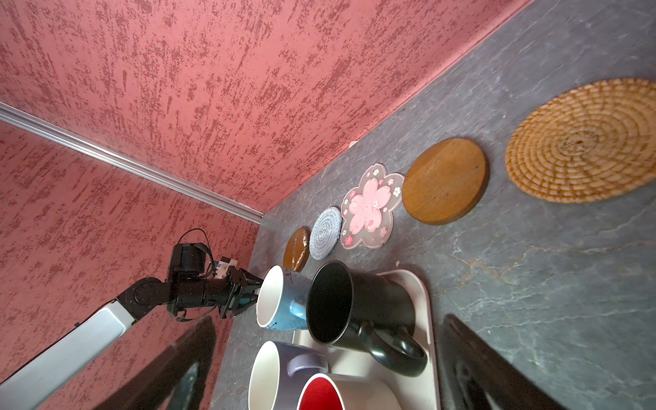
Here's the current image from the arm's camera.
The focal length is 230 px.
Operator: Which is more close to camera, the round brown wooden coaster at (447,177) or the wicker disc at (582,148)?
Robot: It looks like the wicker disc is nearer.
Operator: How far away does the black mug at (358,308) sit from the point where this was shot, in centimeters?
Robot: 21.6 cm, roughly.
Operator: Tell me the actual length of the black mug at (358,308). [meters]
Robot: It comes to about 0.122 m.
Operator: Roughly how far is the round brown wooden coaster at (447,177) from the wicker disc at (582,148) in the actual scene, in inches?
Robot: Estimated: 4.4 in.
